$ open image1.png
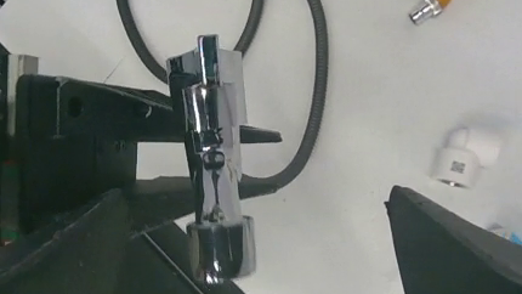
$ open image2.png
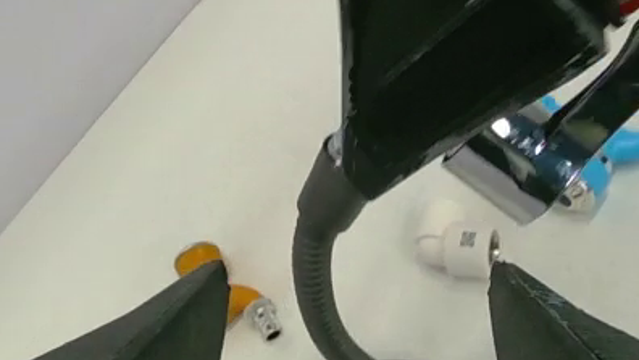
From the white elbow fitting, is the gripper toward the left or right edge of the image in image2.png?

Left

